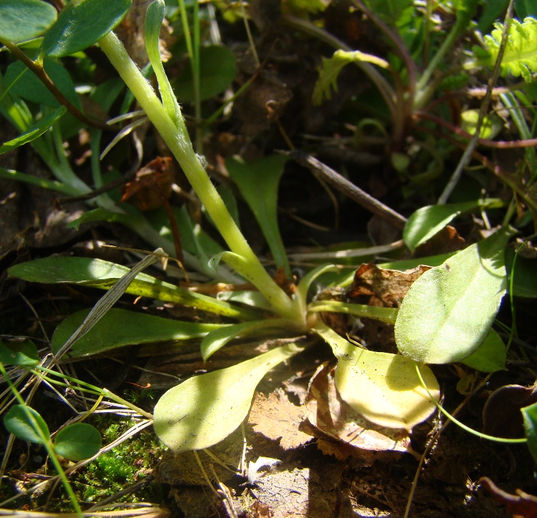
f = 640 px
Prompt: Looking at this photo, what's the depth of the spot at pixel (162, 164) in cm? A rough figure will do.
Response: 15 cm

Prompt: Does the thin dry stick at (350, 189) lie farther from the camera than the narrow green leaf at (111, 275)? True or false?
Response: True

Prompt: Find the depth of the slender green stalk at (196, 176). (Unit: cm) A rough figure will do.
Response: 13 cm

